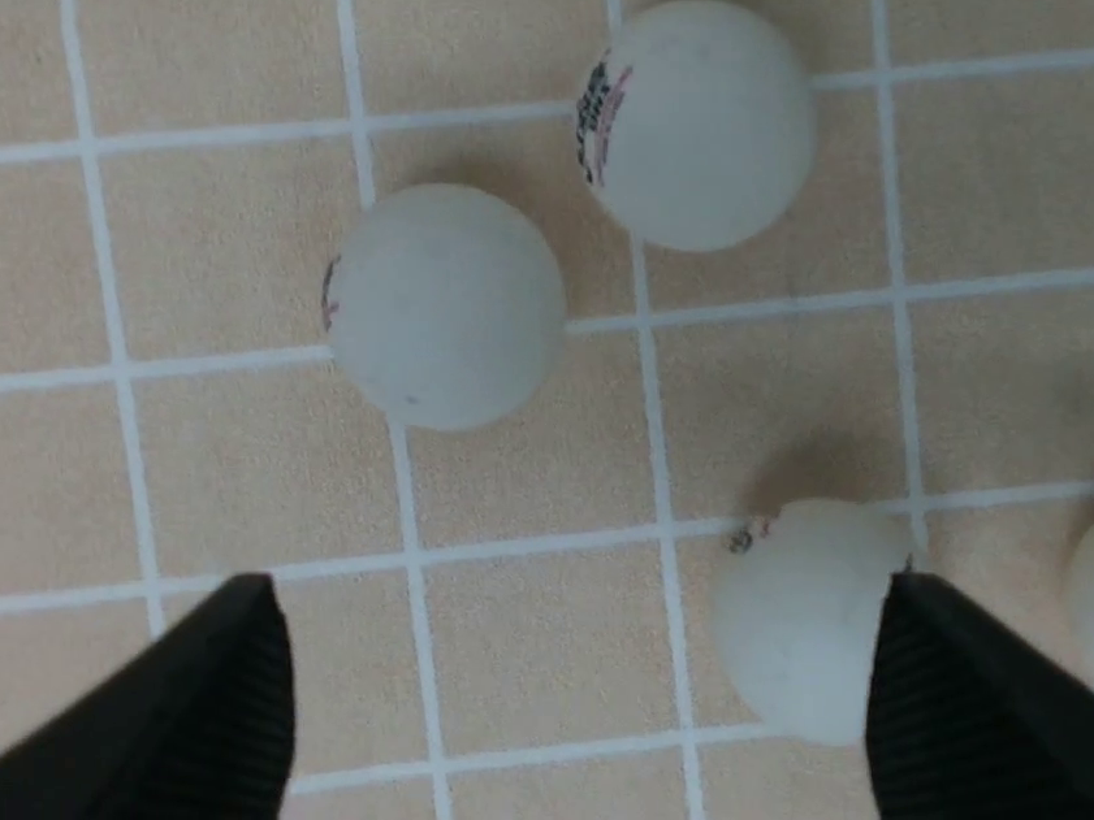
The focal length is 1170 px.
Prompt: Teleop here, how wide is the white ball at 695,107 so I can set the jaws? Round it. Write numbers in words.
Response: four centimetres

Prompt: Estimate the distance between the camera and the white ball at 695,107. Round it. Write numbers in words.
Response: eighteen centimetres

